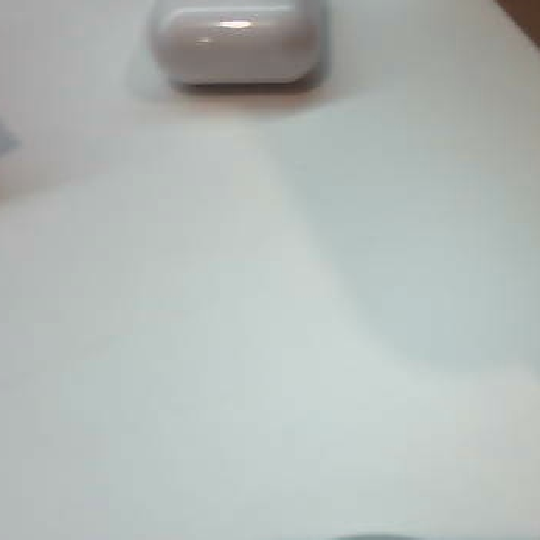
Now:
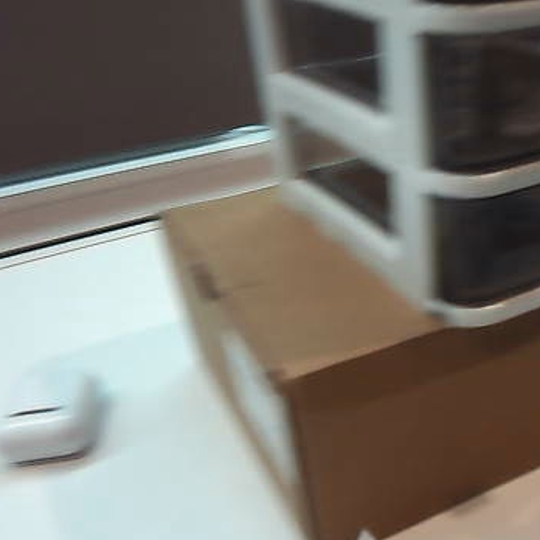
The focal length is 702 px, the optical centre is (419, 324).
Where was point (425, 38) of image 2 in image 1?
out of view
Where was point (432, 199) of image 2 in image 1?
out of view
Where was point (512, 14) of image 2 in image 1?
out of view
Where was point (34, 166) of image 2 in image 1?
out of view
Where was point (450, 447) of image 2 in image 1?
out of view
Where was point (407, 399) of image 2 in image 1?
out of view
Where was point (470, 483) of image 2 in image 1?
out of view
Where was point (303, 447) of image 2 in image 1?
out of view
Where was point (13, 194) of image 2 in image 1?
out of view
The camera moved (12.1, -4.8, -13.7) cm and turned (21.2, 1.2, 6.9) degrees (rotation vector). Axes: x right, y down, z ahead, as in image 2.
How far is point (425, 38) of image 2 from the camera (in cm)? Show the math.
In image 1: out of view, so can't triangulate
Depth by eye: about 21.0 cm
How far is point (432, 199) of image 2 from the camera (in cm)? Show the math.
In image 1: out of view, so can't triangulate
Depth by eye: about 23.7 cm
